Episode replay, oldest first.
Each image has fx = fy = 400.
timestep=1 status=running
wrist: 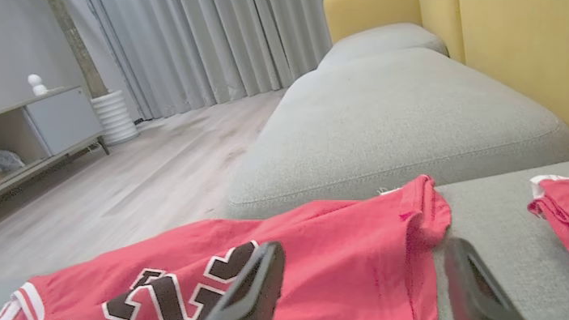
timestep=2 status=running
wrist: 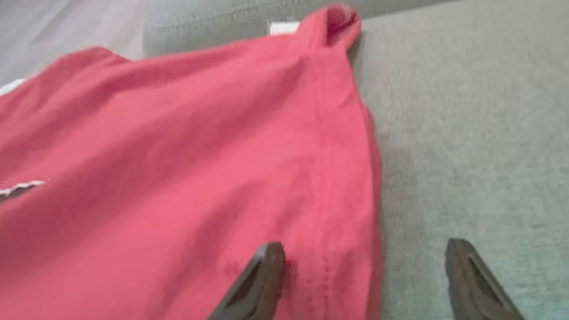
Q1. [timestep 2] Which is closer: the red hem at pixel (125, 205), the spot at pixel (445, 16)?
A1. the red hem at pixel (125, 205)

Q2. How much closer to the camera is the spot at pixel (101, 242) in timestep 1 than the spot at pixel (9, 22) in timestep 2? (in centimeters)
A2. 37 centimetres

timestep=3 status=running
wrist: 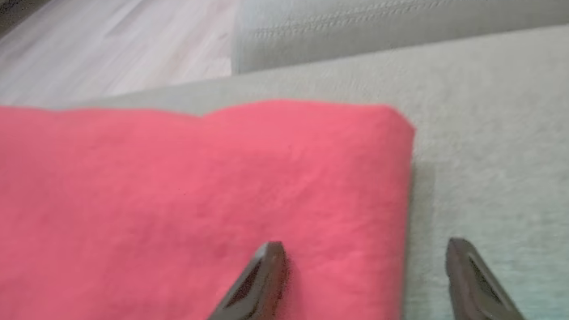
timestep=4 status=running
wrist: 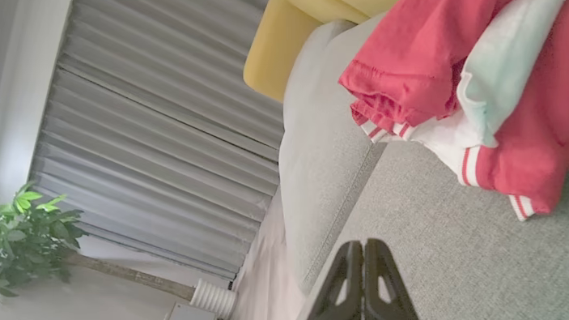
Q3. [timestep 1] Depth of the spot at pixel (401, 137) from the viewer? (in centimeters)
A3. ~60 centimetres

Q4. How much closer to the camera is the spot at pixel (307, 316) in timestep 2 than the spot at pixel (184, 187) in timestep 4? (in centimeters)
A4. 388 centimetres

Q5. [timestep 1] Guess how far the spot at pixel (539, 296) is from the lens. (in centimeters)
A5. ~19 centimetres

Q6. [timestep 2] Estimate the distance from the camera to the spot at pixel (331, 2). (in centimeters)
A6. ~41 centimetres

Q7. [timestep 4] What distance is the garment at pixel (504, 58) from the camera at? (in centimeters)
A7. ~16 centimetres

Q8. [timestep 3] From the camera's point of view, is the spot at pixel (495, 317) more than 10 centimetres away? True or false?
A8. false

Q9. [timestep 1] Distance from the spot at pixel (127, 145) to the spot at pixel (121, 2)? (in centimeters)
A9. ~137 centimetres

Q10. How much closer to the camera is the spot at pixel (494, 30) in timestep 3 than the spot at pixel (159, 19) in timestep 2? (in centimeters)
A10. 12 centimetres

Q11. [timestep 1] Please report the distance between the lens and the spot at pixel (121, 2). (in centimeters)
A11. ~383 centimetres

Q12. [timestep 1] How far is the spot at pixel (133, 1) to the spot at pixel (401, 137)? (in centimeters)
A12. ~373 centimetres

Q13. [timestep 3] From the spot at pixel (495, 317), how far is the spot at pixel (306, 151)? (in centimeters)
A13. ~7 centimetres

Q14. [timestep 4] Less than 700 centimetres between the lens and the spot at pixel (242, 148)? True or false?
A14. true

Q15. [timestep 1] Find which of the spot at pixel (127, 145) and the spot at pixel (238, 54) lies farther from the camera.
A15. the spot at pixel (238, 54)

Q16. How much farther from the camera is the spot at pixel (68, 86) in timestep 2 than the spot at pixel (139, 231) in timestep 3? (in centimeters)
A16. 16 centimetres

